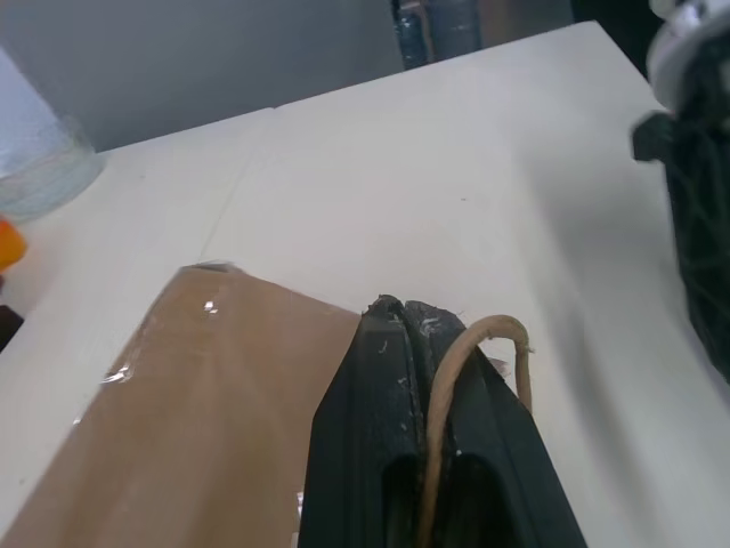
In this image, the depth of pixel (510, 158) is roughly 35.4 cm.
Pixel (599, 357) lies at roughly 21.6 cm from the camera.
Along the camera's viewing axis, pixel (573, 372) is 21.4 cm out.
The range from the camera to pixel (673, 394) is 19.4 cm.
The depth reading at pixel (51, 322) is 38.9 cm.
